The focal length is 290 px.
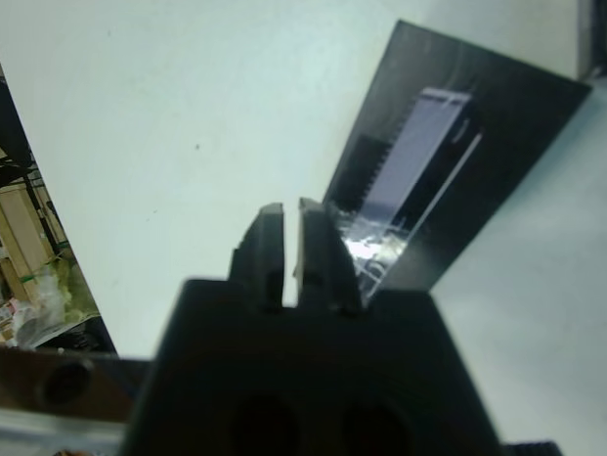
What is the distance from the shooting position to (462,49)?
81 mm

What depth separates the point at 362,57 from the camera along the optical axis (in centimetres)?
12.3

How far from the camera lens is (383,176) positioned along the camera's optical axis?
10.3cm

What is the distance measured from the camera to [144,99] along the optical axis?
0.208 m

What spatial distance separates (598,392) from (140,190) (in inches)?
12.69

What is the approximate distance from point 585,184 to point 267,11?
14.8 cm

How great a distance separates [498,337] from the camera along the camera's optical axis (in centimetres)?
13.5

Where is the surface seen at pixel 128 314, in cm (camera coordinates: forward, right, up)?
(39.2, -24.5, -12.1)

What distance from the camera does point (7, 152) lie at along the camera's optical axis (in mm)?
1648

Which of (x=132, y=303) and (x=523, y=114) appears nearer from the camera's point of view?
(x=523, y=114)

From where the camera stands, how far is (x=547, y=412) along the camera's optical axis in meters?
0.134

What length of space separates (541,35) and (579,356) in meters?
0.124

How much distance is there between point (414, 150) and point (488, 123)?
2.0 cm

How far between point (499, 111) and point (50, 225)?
2764mm

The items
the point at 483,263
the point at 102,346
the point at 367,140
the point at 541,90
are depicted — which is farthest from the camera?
the point at 102,346

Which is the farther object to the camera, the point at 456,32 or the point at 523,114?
the point at 456,32

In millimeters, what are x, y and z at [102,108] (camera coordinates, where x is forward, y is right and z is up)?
(241, -174, 104)

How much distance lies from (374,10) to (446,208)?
0.084 meters

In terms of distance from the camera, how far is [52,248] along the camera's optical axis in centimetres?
204.9

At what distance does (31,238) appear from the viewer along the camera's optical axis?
6.427ft

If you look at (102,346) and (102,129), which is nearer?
(102,129)

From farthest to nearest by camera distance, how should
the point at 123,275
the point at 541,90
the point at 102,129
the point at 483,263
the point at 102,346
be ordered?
the point at 102,346 > the point at 123,275 > the point at 102,129 > the point at 483,263 > the point at 541,90

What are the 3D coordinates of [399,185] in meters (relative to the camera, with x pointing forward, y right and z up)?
(0.101, 0.033, 0.015)
